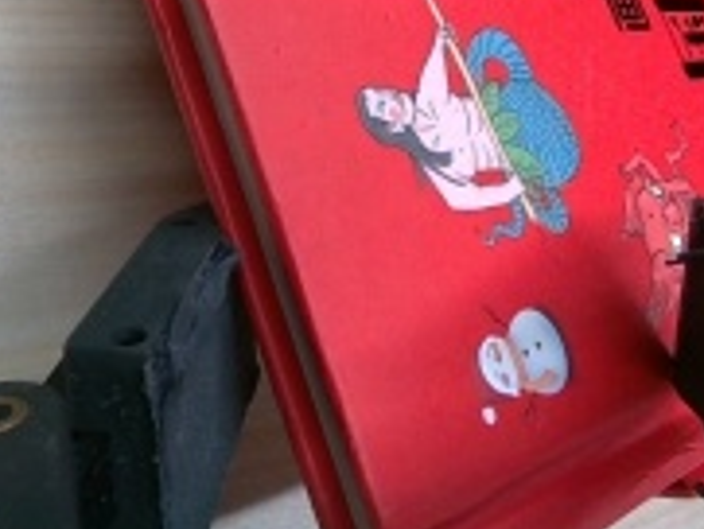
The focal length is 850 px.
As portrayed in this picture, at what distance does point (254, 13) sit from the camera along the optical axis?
90 mm

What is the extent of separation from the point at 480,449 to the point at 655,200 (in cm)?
5.3

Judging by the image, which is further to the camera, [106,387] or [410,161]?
[410,161]

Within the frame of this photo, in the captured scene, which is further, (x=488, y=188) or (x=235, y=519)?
(x=235, y=519)

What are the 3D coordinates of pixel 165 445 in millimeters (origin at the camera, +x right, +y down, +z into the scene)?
(-16, 15, 74)

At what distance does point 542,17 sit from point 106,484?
86 millimetres

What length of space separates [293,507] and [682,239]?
0.07m

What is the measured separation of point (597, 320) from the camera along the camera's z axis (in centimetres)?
10.1

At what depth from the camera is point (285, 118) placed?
88 mm

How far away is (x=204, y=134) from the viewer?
0.09 m

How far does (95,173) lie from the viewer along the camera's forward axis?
0.13m

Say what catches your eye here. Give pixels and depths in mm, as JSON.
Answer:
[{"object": "top red book", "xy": [511, 5], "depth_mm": 116}]

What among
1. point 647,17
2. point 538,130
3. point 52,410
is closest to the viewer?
point 52,410

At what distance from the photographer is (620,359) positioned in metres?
0.10

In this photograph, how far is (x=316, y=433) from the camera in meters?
0.09

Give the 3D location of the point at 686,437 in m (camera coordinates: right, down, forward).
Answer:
(0.042, 0.022, 0.104)

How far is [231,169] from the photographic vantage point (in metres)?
0.09
